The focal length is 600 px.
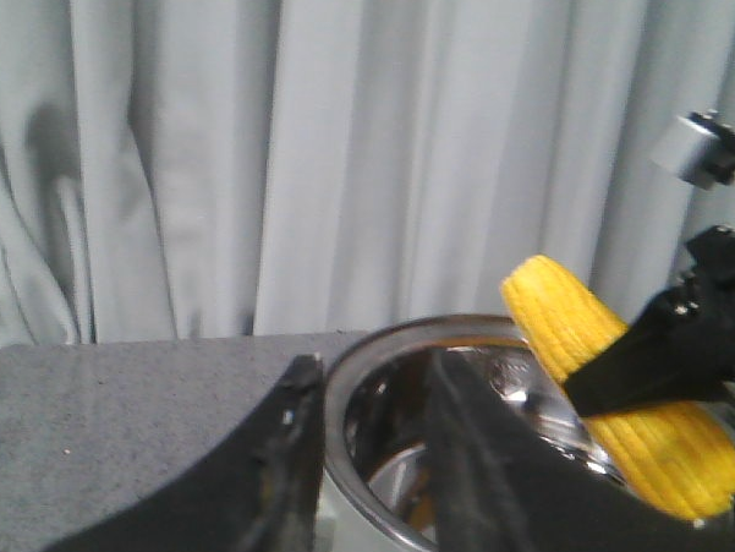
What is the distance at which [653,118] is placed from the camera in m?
0.69

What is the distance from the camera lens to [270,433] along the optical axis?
8.9 cm

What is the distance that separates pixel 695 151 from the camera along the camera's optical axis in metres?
0.27

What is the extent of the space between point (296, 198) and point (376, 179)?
3.43 inches

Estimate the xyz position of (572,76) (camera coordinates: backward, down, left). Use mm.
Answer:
(-647, -216, -223)

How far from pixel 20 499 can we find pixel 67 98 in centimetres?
34.7

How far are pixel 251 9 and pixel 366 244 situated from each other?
0.850 ft

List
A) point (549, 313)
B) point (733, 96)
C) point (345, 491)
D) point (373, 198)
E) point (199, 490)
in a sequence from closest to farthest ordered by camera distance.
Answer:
1. point (199, 490)
2. point (345, 491)
3. point (549, 313)
4. point (373, 198)
5. point (733, 96)

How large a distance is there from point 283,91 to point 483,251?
0.27 meters

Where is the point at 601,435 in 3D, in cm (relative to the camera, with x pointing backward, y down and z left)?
(-29.5, 7.7, -11.3)

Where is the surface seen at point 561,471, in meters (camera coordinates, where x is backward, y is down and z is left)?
(-0.073, 0.023, -0.023)

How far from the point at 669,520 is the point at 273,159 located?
1.889 feet

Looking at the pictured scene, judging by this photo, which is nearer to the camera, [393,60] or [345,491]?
[345,491]

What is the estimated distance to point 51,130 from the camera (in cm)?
57.1

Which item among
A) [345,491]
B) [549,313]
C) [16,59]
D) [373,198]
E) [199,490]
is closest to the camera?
[199,490]

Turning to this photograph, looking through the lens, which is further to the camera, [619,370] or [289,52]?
[289,52]

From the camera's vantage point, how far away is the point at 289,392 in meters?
0.10

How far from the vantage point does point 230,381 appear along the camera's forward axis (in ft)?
1.93

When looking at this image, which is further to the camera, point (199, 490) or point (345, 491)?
point (345, 491)

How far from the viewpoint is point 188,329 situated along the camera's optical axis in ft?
2.20

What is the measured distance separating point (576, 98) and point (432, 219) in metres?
0.21

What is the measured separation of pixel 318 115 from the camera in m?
0.58

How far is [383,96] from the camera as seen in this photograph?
0.61 meters
